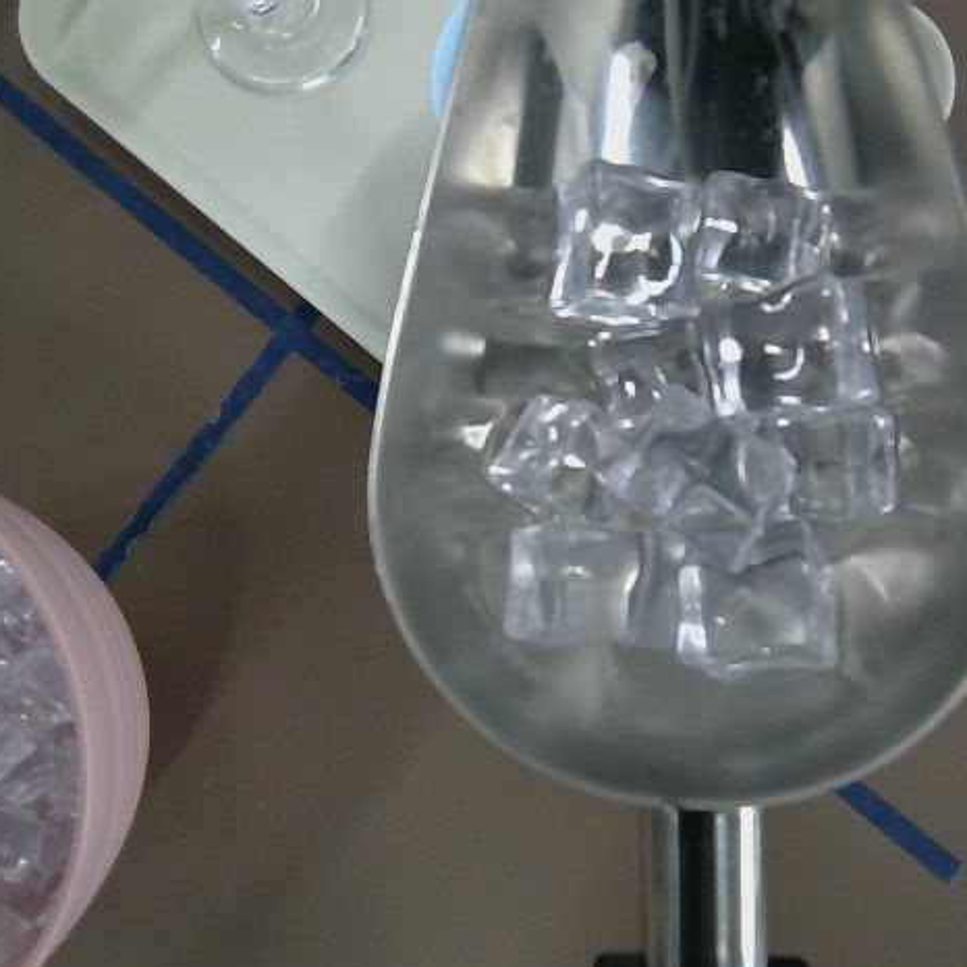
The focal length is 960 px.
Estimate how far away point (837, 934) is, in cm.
35.6
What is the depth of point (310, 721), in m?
0.37
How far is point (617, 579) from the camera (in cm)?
15.4
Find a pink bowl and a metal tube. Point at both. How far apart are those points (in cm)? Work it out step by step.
Pink bowl: at (86, 623), depth: about 29.6 cm
Metal tube: at (704, 855), depth: about 12.1 cm
Difference across the image: about 17.6 cm
Depth difference = 29.6 - 12.1 = 17.5 cm
Distance = sqrt(difference across the image^2 + depth difference^2) = sqrt(17.6^2 + 17.5^2) = 24.8 cm
